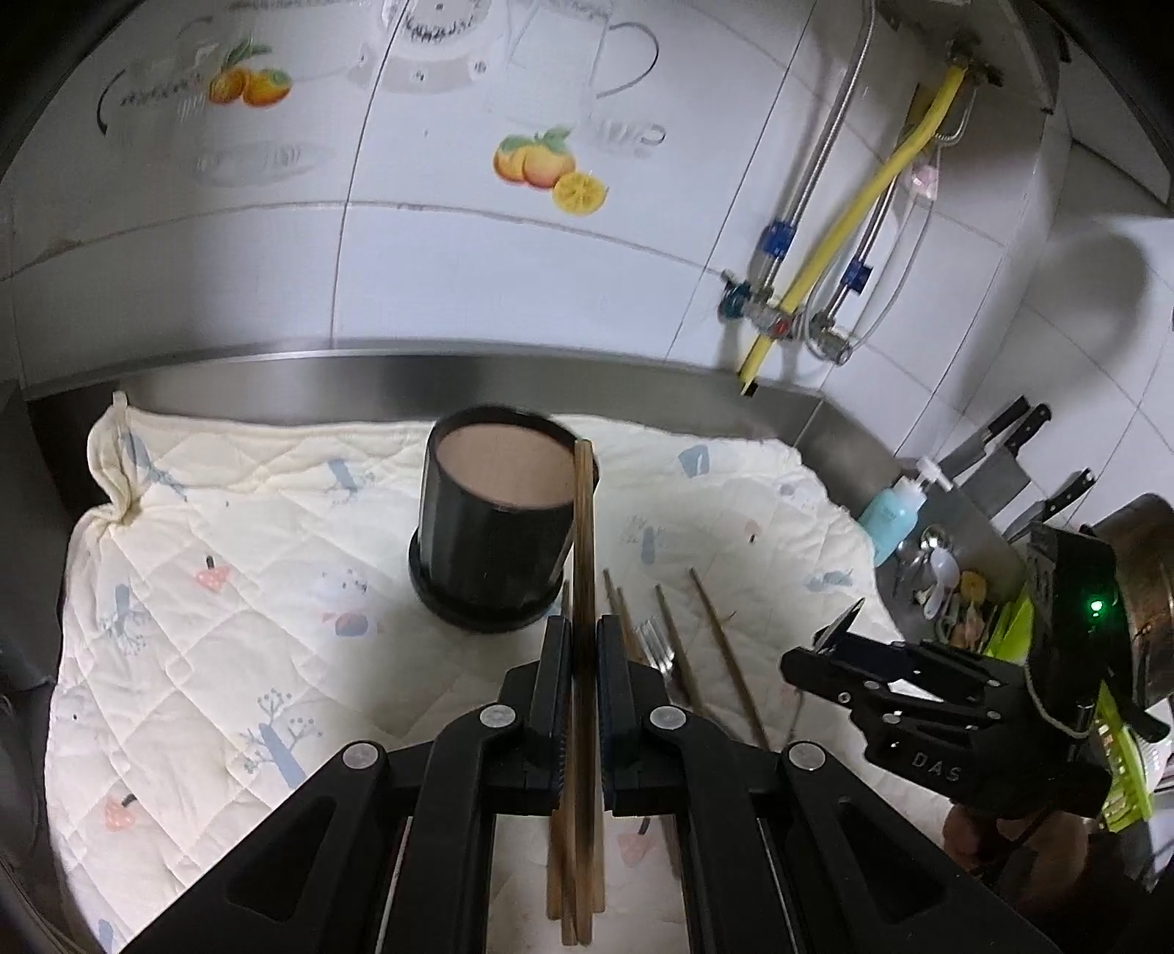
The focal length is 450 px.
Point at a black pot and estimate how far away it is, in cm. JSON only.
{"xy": [491, 541], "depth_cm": 23.9}
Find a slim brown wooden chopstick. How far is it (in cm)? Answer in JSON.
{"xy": [715, 624], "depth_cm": 35.3}
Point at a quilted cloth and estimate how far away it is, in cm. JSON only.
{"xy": [246, 624], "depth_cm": 22.2}
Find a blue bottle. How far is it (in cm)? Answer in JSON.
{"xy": [890, 518], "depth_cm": 48.2}
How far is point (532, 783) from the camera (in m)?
0.067
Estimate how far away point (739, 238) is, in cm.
38.1
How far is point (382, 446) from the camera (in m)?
0.344
